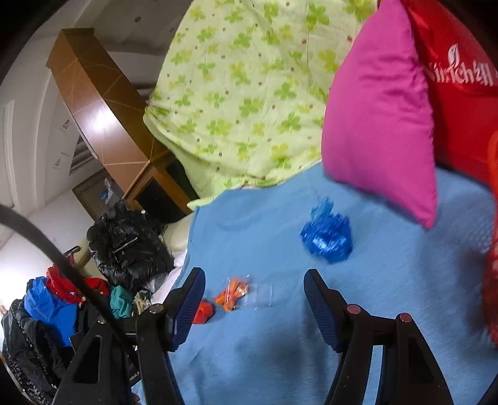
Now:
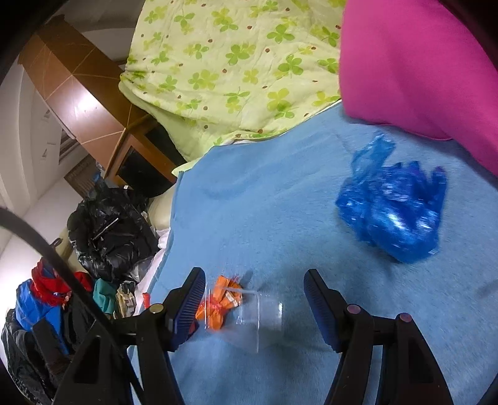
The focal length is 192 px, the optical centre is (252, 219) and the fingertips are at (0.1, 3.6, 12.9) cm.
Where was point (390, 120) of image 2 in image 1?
[348, 180]
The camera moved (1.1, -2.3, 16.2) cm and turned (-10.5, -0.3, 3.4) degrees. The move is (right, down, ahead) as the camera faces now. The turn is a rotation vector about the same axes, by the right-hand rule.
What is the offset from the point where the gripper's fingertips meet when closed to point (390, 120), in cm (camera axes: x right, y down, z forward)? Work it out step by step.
In image 1: (348, 180)
Lens distortion: too large to triangulate
Depth ≈ 18.7 cm
Right of the camera ≈ 19.3 cm
Down from the camera ≈ -13.9 cm
Offset = (right, down, depth) - fingertips = (19.3, -13.9, 18.7) - (0.1, 3.6, 12.9) = (19.2, -17.5, 5.8) cm
Between the fingers? no
